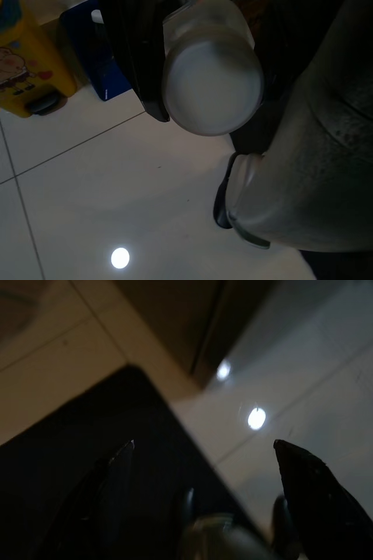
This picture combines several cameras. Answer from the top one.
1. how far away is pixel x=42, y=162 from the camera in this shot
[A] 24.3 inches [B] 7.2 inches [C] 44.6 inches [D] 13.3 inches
A
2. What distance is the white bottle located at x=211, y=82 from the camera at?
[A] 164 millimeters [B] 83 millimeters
B
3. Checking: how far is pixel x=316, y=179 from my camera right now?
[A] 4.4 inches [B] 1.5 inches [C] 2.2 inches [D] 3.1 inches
A
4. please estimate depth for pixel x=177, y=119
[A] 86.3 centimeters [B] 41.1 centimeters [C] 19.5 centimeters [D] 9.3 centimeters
D
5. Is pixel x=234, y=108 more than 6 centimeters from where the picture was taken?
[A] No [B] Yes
B
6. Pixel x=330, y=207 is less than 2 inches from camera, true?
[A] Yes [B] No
B
